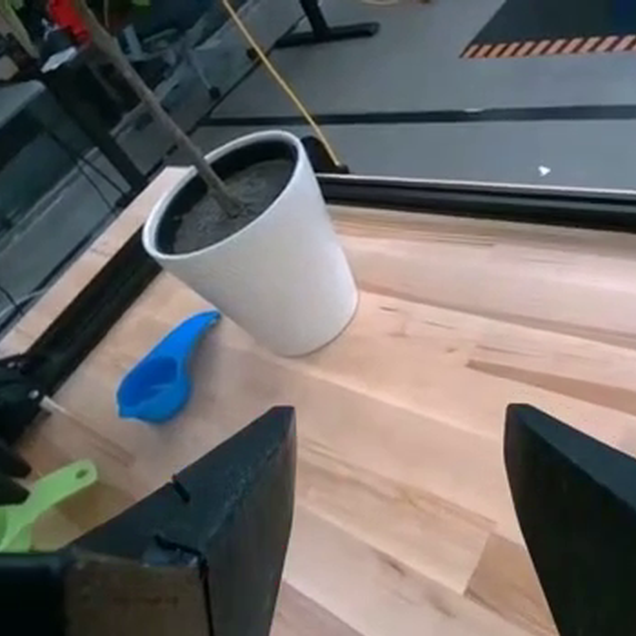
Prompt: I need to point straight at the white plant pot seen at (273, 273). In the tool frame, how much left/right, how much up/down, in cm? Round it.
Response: Aligning the claw with the white plant pot seen at (273, 273) in the gripper frame takes 6 cm left and 5 cm down.

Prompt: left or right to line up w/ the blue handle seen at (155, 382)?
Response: It's left for the blue handle seen at (155, 382).

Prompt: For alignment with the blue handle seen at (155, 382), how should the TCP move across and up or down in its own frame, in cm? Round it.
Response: In the end effector's frame, pointing the fingers straight at the blue handle seen at (155, 382) calls for a shift of 18 cm left and 17 cm down.

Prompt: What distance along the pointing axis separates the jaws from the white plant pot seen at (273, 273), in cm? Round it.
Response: 30 cm ahead.

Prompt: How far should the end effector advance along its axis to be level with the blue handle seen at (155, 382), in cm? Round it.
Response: Roughly 37 cm ahead of the tips.

